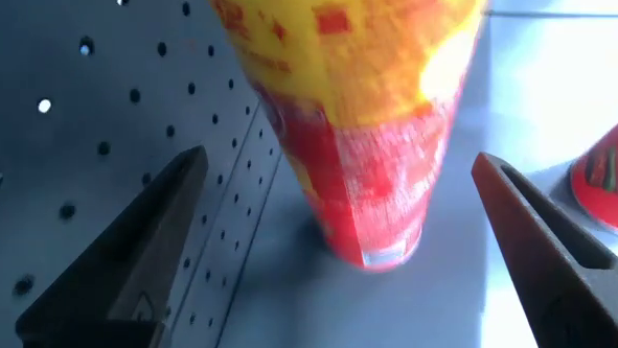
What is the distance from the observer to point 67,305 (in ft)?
0.215

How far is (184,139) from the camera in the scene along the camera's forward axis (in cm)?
15.9

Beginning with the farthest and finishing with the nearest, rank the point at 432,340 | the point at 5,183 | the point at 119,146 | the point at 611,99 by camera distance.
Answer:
1. the point at 611,99
2. the point at 432,340
3. the point at 119,146
4. the point at 5,183

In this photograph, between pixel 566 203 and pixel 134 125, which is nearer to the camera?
pixel 134 125

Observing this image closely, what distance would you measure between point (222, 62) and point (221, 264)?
116 mm

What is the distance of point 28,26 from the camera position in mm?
94

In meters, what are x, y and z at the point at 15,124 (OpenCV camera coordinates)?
(-0.079, -0.013, 0.093)

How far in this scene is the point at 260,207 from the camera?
25.0 centimetres

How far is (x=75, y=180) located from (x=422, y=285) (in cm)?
18.9

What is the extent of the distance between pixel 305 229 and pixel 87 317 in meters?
0.183

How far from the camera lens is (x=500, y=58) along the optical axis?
0.940 feet

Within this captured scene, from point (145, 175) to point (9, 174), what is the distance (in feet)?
0.165

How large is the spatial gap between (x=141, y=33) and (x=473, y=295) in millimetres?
216

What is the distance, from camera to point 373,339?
20.0 cm

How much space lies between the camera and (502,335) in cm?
19.0

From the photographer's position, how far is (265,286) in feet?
0.741

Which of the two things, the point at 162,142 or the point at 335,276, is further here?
the point at 335,276

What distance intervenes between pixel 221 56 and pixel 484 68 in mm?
220

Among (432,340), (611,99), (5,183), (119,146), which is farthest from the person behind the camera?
(611,99)

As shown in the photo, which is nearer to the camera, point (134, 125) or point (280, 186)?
point (134, 125)

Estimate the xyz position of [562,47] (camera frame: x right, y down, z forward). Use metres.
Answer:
(0.208, -0.104, 0.280)

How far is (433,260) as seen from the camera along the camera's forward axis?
216mm

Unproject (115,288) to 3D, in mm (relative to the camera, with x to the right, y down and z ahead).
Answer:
(-39, 23, 69)
